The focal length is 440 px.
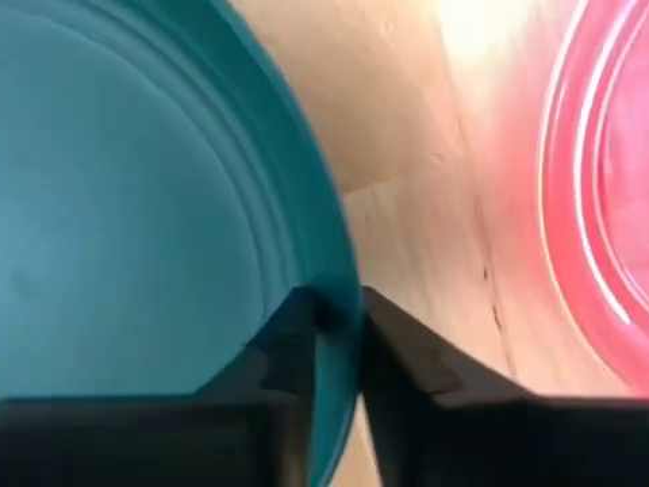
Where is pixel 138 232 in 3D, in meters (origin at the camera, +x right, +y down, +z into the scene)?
(-0.053, -0.003, 0.122)

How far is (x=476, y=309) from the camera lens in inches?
4.76

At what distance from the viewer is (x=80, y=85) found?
4.43 inches

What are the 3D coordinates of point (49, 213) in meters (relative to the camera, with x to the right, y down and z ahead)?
(-0.080, -0.009, 0.121)

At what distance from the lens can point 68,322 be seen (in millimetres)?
129

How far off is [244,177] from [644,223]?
100 millimetres

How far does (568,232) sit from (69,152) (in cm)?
13.4

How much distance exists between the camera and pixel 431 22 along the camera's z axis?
0.103 meters

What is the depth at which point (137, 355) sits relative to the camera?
0.131 metres

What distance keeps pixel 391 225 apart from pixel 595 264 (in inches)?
2.03

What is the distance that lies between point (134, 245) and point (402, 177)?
0.253ft

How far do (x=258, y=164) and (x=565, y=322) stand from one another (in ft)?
0.299

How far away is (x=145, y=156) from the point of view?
0.117 m

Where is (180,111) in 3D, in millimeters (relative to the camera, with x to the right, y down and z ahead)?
(-38, -35, 114)

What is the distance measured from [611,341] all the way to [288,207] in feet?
0.301

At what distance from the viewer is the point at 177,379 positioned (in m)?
0.132

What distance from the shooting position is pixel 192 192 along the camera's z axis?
11.9 cm

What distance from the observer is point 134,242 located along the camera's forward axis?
0.123 metres
